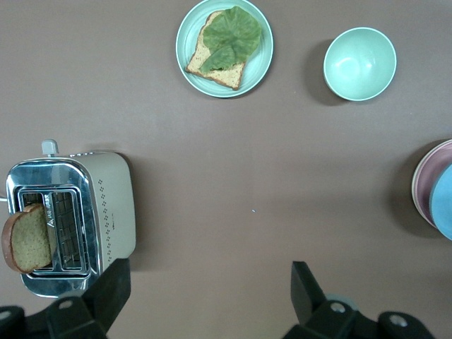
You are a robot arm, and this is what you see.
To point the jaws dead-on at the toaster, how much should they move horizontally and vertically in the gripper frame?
23.1 cm left, then 1.0 cm up

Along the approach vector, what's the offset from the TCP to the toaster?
28.6 cm

